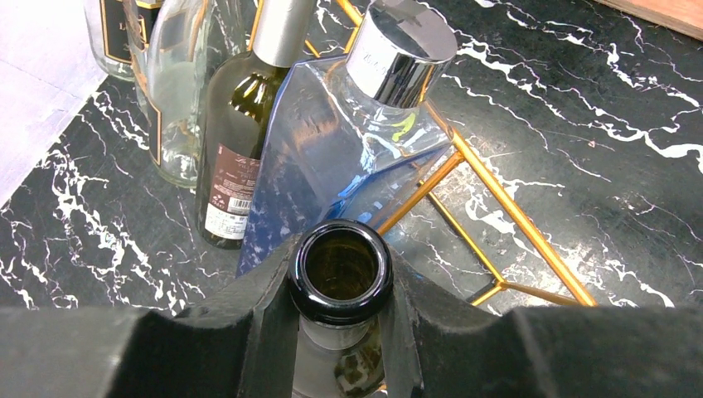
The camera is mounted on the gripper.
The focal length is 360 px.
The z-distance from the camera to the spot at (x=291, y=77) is 147 mm.
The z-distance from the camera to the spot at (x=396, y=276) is 102 mm.
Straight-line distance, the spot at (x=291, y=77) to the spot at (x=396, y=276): 93 mm.
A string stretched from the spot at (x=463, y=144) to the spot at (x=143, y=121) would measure 458 mm.
